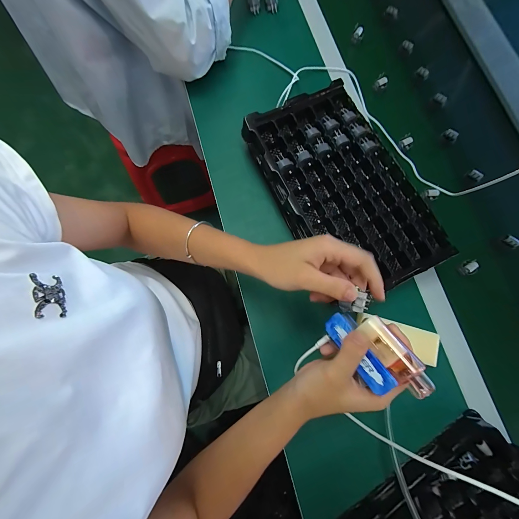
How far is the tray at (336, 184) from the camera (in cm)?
42.7
